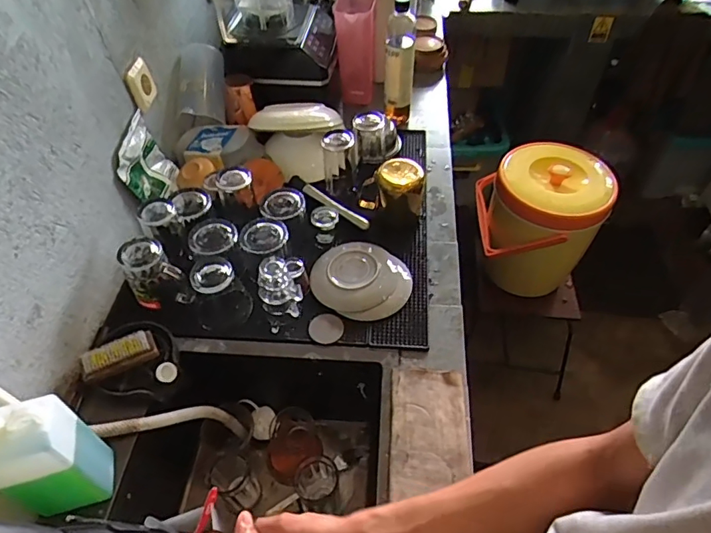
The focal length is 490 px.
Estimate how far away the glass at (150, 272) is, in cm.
79.5
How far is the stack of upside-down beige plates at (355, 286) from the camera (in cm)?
86.8
